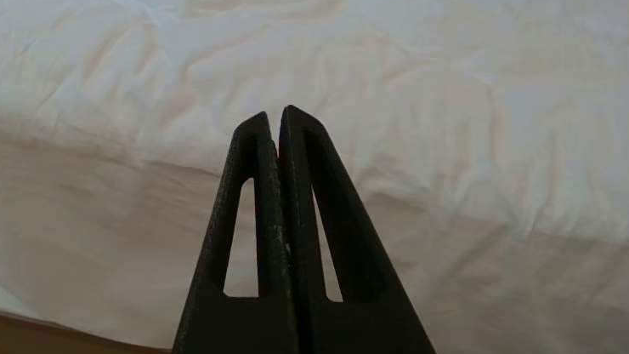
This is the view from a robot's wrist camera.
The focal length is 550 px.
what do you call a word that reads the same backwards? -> a palindrome
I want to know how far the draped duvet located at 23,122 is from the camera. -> Approx. 40.4cm
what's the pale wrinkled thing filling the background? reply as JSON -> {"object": "white fabric"}
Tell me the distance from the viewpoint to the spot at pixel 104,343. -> Approx. 70.6cm
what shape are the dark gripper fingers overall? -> They taper to a narrow tip, making a roughly triangular shape together.
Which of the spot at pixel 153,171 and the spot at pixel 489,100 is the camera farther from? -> The spot at pixel 489,100
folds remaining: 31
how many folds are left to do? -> There are 31 folds left.
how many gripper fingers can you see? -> There are two gripper fingers in view.
